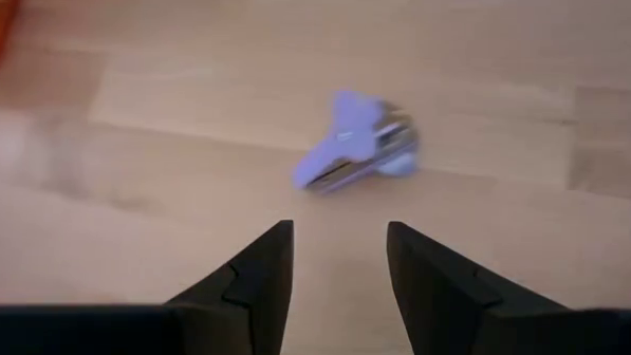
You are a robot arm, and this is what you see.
What's the z-distance of point [115, 64] from the camera? Answer in centimeters.

21.9 cm.

Is it the case that the lavender staple remover seen at [357, 145] lies farther from the camera than point [43, 176]?

No.

depth of point [576, 116]
Answer in centimeters.

15.2 cm.

Tell me the distance from the viewpoint to point [606, 31]. Answer in centimeters.

15.8 cm.

Point [233, 239] and point [568, 316]: which of them is farther from the lens?

Point [233, 239].

